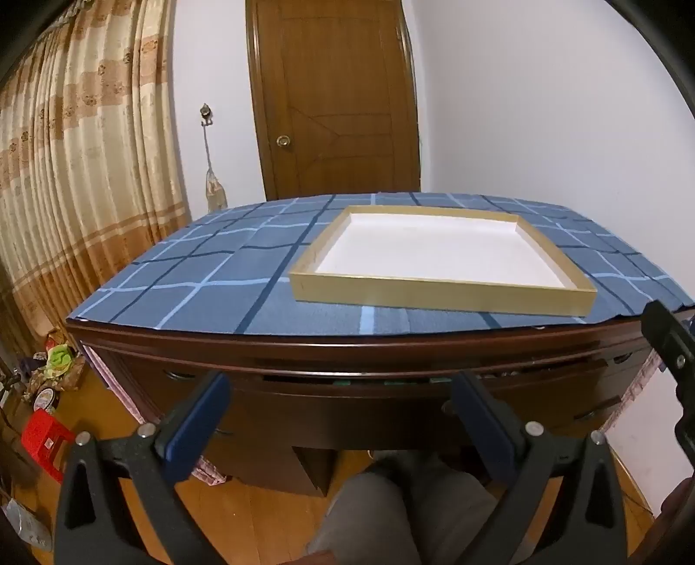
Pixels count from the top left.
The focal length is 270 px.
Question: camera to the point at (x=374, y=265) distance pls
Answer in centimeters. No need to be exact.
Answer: 31 cm.

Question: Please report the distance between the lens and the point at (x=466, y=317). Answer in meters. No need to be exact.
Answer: 0.21 m.

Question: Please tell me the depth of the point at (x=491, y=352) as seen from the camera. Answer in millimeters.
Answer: 191 mm.

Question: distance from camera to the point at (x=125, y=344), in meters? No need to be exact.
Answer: 0.25 m.

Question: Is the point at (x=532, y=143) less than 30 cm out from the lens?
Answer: No.

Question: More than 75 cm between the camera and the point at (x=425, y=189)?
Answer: Yes.

